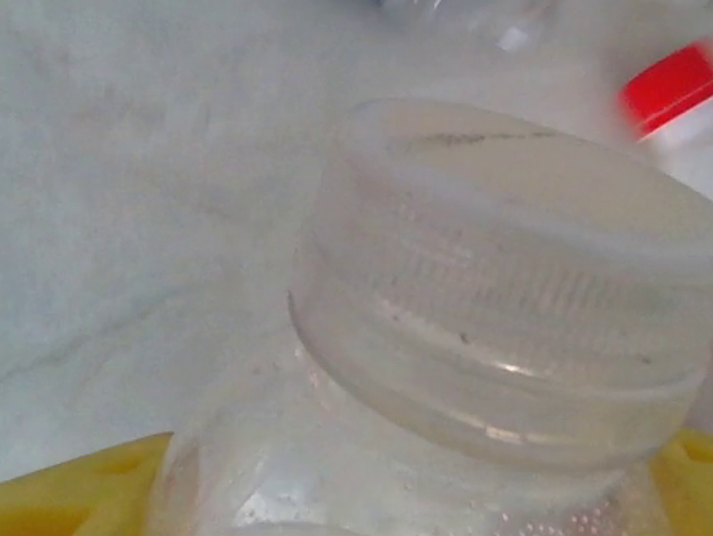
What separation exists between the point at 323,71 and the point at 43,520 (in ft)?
0.56

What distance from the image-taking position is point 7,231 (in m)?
0.23

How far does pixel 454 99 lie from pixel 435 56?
1.6 centimetres

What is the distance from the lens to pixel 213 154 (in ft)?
0.73

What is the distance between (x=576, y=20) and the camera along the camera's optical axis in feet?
0.67

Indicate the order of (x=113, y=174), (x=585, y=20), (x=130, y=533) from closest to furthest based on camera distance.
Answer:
(x=130, y=533) → (x=585, y=20) → (x=113, y=174)

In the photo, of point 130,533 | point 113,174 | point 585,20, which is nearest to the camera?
point 130,533

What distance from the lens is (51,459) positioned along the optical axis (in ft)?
0.79

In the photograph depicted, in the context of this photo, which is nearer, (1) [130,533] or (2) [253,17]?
(1) [130,533]

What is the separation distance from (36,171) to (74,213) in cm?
2.0

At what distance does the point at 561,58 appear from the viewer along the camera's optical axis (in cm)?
20.6

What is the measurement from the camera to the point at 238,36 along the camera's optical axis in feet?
0.71

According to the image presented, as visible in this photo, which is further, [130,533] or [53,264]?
[53,264]

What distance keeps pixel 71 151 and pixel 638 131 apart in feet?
0.64

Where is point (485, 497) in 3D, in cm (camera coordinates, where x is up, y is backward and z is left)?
(-2.4, -6.8, -1.3)

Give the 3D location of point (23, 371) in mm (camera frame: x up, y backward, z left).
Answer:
(-36, -239, 118)

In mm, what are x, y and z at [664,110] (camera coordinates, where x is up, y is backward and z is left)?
(47, -182, -91)

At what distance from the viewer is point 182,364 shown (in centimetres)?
23.2

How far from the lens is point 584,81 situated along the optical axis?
0.21 metres

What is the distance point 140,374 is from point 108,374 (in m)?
0.01

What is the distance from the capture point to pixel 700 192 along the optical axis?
0.18 m

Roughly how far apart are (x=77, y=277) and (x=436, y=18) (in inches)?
6.03
